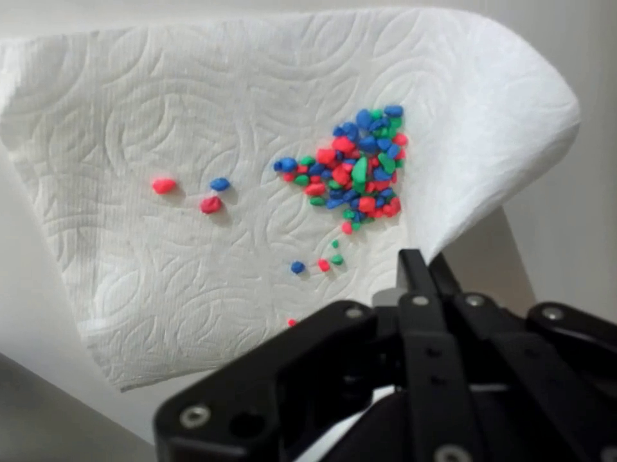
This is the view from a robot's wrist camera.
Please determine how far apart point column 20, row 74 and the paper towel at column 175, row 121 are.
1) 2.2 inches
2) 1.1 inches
1
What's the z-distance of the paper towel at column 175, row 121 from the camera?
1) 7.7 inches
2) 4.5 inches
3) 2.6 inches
1
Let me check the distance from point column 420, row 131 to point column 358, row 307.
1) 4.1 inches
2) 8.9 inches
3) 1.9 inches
1
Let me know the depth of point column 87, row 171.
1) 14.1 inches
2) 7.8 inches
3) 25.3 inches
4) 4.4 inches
2
